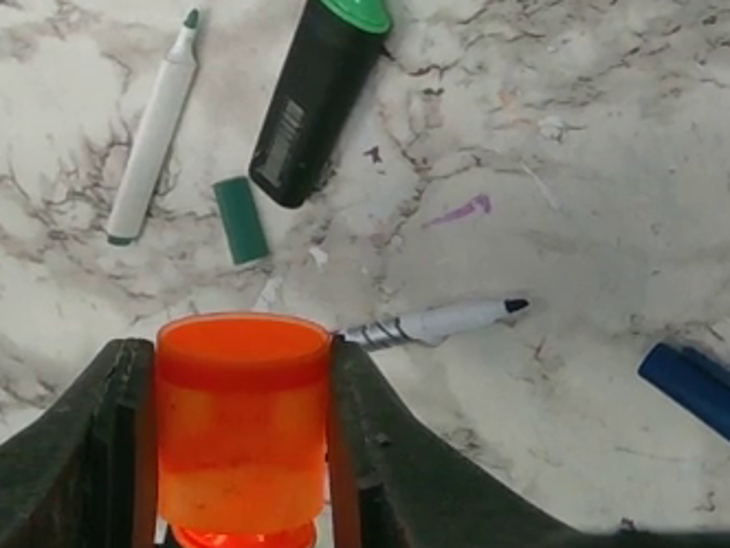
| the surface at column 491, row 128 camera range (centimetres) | 27.5 |
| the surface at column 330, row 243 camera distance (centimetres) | 32.7 |
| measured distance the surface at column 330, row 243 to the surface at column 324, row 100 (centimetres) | 5.6 |
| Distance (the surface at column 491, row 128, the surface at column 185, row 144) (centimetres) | 13.1 |
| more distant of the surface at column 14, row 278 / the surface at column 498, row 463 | surface at column 14, row 278 |
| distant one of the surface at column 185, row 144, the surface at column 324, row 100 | surface at column 185, row 144 |
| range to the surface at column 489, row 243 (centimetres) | 28.8 |
